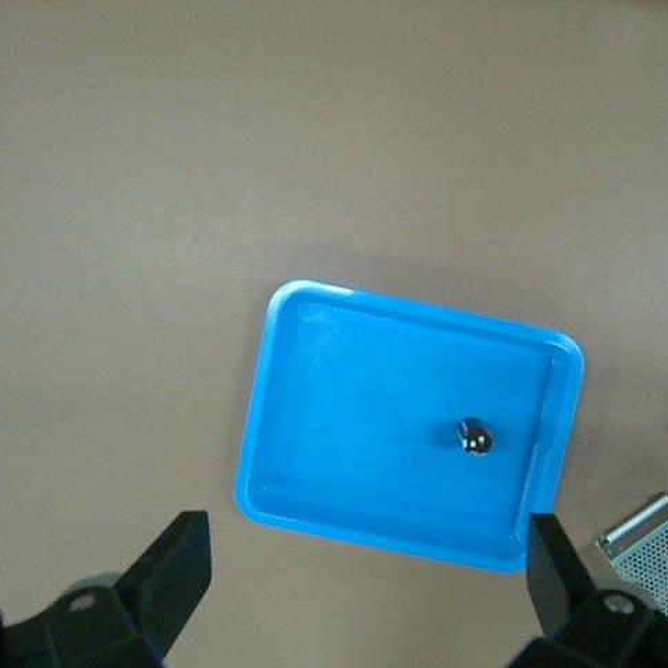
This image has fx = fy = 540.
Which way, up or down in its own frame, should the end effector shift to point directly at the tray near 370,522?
Down.
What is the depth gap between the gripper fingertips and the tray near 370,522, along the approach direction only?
0.412 meters.
